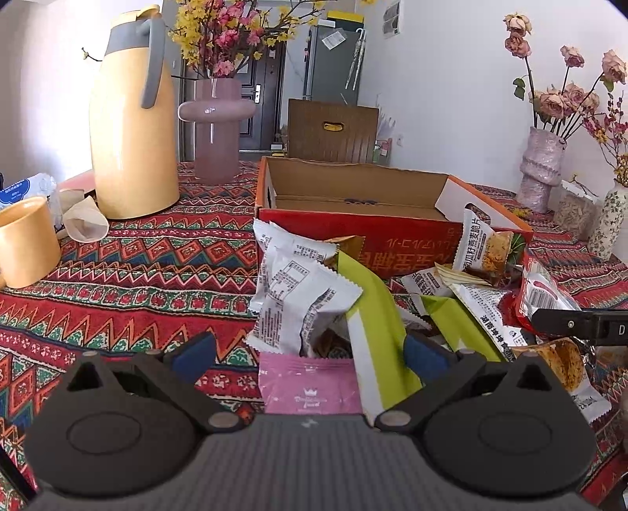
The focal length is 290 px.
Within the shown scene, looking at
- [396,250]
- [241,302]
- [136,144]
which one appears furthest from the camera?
[136,144]

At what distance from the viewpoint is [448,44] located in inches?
45.01

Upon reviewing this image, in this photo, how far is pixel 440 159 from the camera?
4.680ft

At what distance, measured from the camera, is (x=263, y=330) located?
192mm

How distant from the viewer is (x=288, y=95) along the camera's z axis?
13.668 ft

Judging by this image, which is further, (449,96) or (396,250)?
(449,96)

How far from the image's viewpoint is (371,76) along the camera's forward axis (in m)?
2.339

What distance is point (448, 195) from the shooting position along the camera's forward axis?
1.541ft

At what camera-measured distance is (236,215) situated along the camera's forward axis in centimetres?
39.9

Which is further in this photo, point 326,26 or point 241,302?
point 326,26

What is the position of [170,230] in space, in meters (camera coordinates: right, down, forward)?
(-0.179, -0.041, 0.342)

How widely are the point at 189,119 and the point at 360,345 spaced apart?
48.6 cm

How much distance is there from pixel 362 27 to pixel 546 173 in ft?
9.571

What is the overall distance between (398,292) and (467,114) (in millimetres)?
1312

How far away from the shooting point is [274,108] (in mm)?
4230

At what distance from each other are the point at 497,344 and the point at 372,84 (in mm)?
2799

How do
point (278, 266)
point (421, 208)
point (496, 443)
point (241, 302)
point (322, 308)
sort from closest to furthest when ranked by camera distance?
point (496, 443)
point (322, 308)
point (278, 266)
point (241, 302)
point (421, 208)

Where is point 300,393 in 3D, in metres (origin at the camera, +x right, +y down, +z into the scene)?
(-0.006, 0.074, 0.154)

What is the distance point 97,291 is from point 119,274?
3.3cm

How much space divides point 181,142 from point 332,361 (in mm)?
3649

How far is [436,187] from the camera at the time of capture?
0.482 metres

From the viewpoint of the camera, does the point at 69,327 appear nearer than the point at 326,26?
Yes

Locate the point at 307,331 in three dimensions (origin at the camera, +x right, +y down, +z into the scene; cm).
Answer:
(-0.2, 4.1, 17.0)
